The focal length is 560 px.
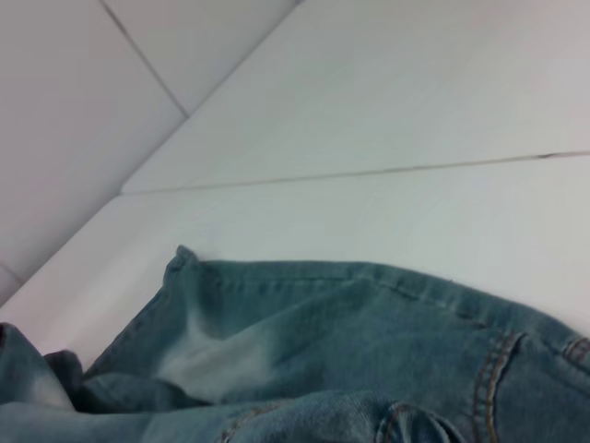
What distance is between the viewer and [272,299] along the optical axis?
0.451 metres

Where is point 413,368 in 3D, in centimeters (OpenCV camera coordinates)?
(6.5, 8.3, 32.2)

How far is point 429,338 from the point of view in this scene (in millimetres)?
331

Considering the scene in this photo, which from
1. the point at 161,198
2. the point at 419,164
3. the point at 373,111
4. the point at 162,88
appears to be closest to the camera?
the point at 419,164

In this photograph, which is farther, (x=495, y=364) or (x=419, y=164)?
(x=419, y=164)

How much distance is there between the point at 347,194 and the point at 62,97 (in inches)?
21.69

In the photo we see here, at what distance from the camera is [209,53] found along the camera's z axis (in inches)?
40.29

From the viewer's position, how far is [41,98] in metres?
0.834

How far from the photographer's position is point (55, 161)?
0.856m

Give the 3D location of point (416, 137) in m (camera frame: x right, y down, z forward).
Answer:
(0.108, -0.080, 0.525)

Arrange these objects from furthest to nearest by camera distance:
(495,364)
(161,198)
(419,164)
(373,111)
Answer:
(161,198), (373,111), (419,164), (495,364)

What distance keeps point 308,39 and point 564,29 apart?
0.513 meters

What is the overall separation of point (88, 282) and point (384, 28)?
0.528 meters

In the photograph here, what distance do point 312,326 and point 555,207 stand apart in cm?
17.8

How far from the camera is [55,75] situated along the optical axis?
0.844 metres

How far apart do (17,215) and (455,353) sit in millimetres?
723

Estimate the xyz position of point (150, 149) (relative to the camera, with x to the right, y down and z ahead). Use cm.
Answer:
(-25.7, -12.8, 96.2)

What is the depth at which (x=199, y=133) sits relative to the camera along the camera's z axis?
2.986 ft

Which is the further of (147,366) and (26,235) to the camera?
(26,235)

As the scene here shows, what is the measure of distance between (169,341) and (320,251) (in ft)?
0.522

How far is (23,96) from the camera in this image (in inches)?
32.13

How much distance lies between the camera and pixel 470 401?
0.284 meters

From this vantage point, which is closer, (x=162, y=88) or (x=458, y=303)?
(x=458, y=303)
